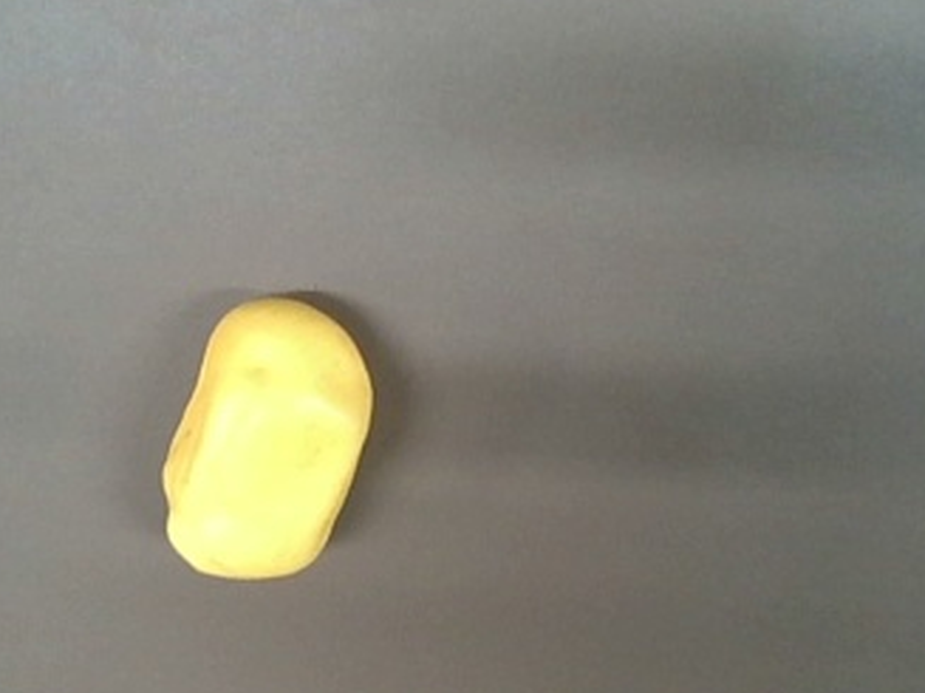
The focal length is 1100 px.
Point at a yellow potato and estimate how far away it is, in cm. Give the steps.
Pixel: (270, 437)
Opposite edges: (221, 575), (315, 312)
Size in the image = sqrt((315 - 221)^2 + (575 - 312)^2) = 279 px
Physical size ≈ 8.6 cm
Depth = focal length * physical size / size in the image = 1100 * 8.6 / 279 = 33.9 cm
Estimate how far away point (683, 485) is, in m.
0.37
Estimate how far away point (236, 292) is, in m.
0.36
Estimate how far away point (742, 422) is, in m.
0.36
